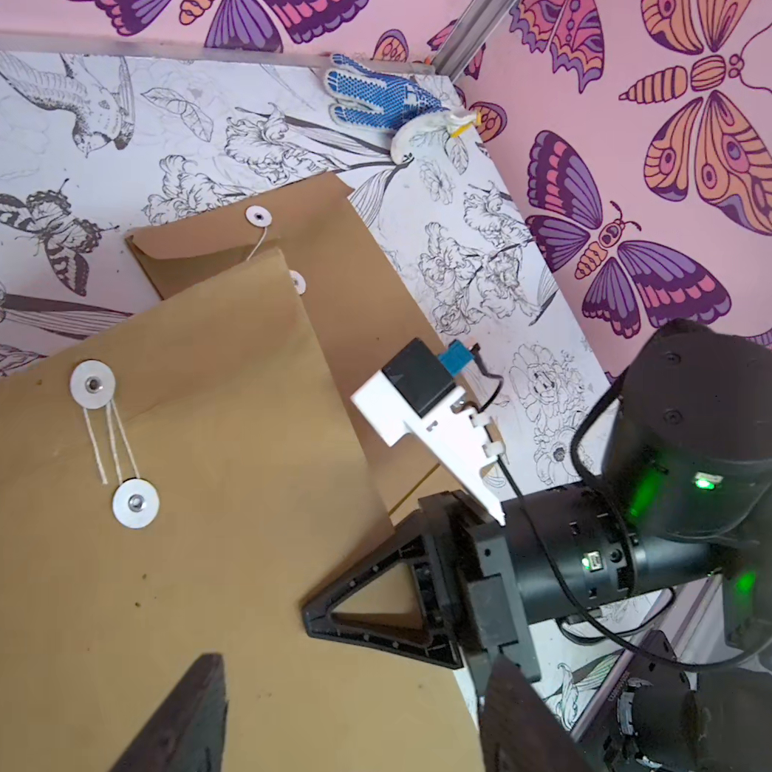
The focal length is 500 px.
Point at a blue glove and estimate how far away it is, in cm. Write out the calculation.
Position in the image: (384, 102)
Opposite edges: (373, 128), (392, 75)
Span in the image = √((392 - 373)² + (128 - 75)²) = 56 px
Physical span ≈ 7.0 cm
Depth = focal length · physical span / span in the image = 500 · 7.0 / 56 = 62.5 cm
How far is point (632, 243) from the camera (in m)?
0.651
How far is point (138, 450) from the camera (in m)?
0.263
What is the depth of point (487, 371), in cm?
56.7
